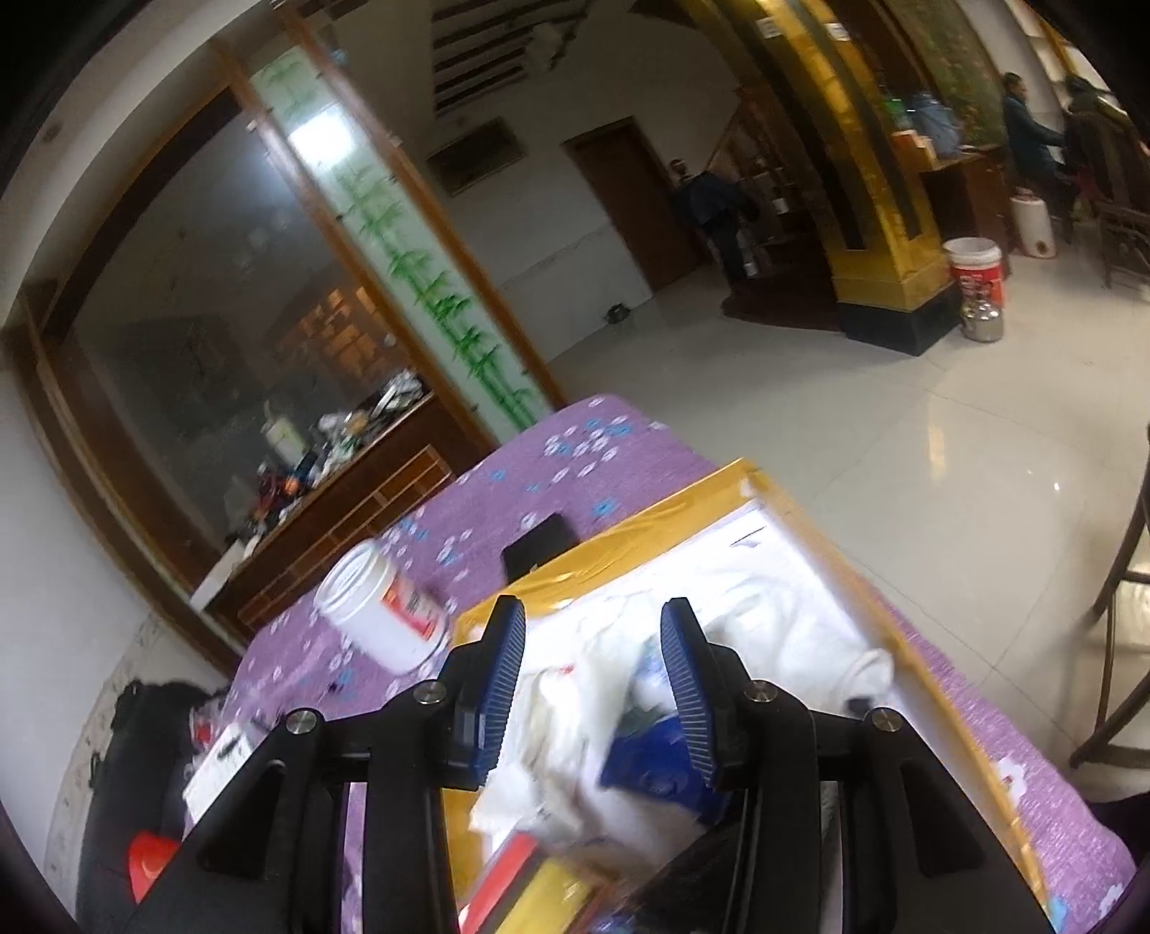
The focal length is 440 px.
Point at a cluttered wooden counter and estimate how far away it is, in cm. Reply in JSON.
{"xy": [346, 489], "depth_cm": 112.0}
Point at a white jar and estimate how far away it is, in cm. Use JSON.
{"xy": [389, 611], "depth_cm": 34.9}
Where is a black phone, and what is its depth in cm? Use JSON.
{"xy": [540, 547], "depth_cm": 41.0}
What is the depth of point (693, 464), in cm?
39.1
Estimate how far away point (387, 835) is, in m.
0.04
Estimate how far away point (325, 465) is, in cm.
114.0
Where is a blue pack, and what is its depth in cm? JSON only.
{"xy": [647, 762], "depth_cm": 15.3}
